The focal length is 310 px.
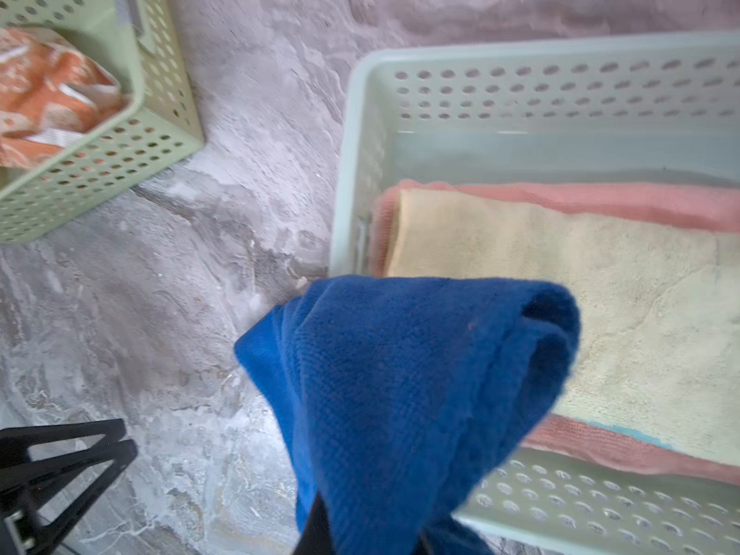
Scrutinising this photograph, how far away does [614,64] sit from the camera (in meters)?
0.178

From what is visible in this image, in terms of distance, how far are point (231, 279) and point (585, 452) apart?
30.9 cm

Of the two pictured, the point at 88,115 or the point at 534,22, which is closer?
the point at 534,22

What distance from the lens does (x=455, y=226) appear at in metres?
0.204

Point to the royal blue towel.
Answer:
(405, 394)

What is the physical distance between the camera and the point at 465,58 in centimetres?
18.1

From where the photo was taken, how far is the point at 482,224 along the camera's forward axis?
0.668 ft

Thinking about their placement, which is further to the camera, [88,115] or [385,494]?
[88,115]

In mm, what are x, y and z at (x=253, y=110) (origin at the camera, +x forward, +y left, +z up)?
(297, 114, 153)

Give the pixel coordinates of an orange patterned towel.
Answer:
(17, 105)

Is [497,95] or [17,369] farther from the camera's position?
[17,369]

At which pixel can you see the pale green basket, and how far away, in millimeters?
[560,82], 194 millimeters

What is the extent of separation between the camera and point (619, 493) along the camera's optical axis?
0.196 metres

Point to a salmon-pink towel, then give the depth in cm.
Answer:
(655, 206), 20.4 cm

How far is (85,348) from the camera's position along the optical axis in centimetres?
33.3

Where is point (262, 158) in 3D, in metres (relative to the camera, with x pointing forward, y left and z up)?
(0.295, 0.105, 0.108)

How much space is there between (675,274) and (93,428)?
17.07 inches

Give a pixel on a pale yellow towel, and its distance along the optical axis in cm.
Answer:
(632, 327), 19.2 cm

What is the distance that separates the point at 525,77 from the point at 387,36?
0.460 feet

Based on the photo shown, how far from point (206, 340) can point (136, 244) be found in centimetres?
12.7

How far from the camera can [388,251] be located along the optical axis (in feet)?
0.708

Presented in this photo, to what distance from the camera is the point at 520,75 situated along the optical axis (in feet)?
0.625
